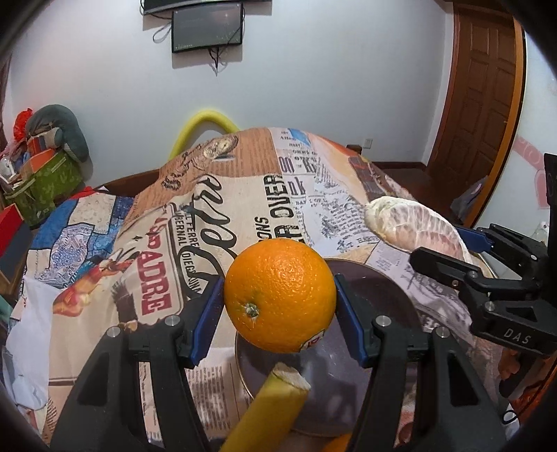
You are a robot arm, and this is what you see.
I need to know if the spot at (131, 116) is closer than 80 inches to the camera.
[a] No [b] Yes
[b] Yes
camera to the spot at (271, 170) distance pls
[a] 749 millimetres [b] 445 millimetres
[b] 445 millimetres
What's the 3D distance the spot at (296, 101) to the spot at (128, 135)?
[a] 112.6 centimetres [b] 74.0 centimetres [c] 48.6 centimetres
[a] 112.6 centimetres
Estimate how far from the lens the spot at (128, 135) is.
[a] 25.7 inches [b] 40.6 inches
[b] 40.6 inches
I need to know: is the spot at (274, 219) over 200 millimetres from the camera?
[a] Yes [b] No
[a] Yes
